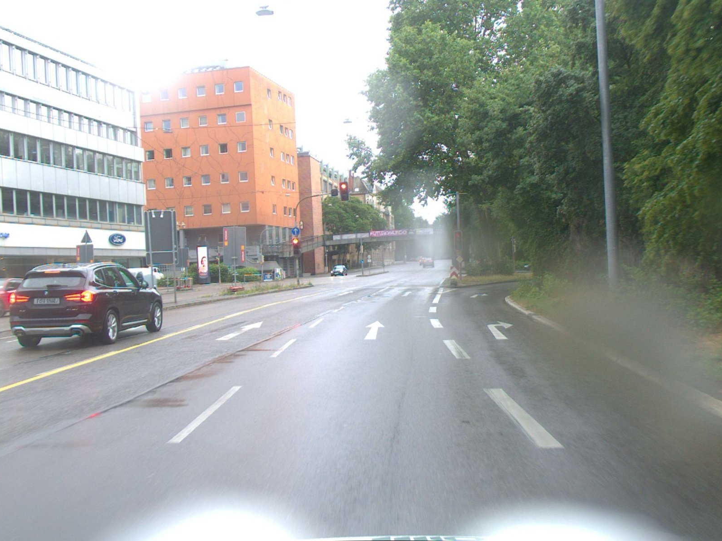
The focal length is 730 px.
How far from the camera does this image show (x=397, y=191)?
193 ft

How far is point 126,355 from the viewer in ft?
43.3

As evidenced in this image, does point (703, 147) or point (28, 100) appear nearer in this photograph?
point (703, 147)

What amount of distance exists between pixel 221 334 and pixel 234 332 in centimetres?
36

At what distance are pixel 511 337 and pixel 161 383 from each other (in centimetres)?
808

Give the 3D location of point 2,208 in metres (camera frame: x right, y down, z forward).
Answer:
(-22.55, -3.70, 46.88)

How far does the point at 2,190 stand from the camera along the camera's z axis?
154 feet

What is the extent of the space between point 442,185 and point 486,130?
34233mm

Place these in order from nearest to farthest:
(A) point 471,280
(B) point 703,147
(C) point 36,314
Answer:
1. (B) point 703,147
2. (C) point 36,314
3. (A) point 471,280

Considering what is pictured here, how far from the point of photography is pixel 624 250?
2602 cm

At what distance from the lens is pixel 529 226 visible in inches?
1244

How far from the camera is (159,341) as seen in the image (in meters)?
15.9

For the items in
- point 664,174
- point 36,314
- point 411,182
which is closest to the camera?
point 36,314

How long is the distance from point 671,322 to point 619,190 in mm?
9419

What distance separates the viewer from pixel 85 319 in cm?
1419

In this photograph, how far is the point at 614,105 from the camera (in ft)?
75.6

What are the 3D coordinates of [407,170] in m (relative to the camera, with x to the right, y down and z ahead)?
(3.61, -7.41, 56.36)

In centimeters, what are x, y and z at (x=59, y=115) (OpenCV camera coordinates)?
(-2376, -1173, 5857)

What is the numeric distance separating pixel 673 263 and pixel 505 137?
1647cm

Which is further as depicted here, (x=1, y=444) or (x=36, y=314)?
(x=36, y=314)

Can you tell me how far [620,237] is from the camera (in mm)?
26128

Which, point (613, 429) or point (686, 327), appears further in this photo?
point (686, 327)

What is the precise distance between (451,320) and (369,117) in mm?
42640
